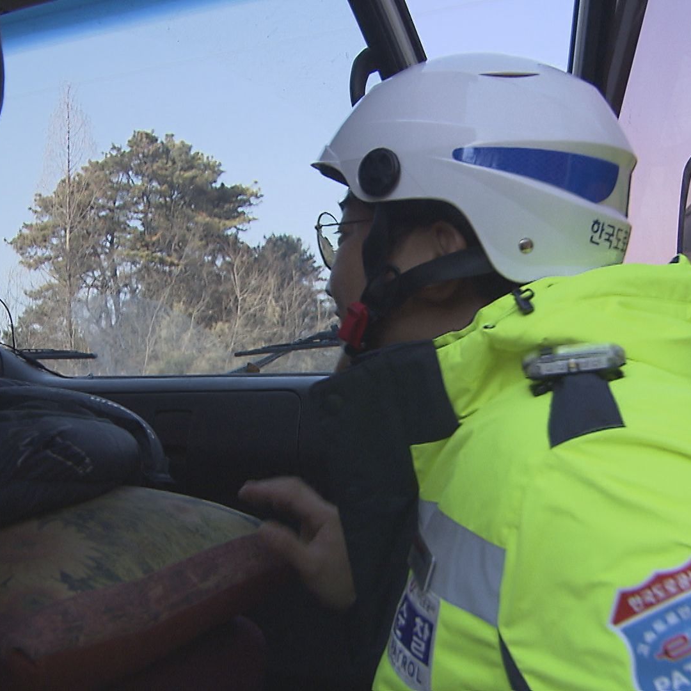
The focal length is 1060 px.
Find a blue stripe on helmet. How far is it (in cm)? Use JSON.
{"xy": [548, 167], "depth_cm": 100.9}
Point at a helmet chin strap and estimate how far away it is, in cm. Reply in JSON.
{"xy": [402, 292], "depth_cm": 100.0}
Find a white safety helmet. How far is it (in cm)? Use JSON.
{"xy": [497, 158], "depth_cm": 101.0}
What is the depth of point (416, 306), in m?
1.03
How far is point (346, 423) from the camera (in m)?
0.91
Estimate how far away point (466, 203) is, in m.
1.01
